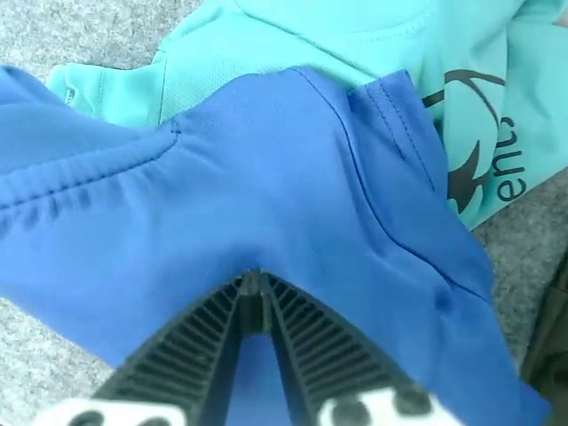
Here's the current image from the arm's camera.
distance camera to pixel [36, 322]: 0.239 m
closer: pixel [350, 304] or pixel [222, 82]: pixel [350, 304]
depth at pixel [307, 99]: 0.150 m
depth at pixel [536, 311]: 0.221 m
pixel [432, 152] distance from viewpoint: 0.168 m
